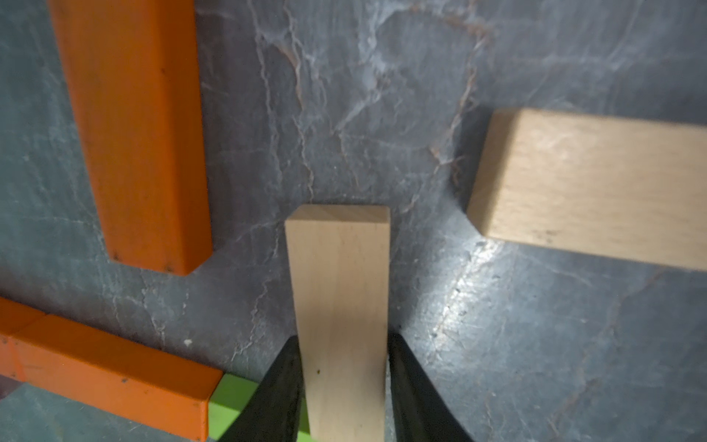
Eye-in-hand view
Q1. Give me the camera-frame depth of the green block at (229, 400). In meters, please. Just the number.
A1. 0.109

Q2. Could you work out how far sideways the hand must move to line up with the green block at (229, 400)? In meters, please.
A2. left 0.053

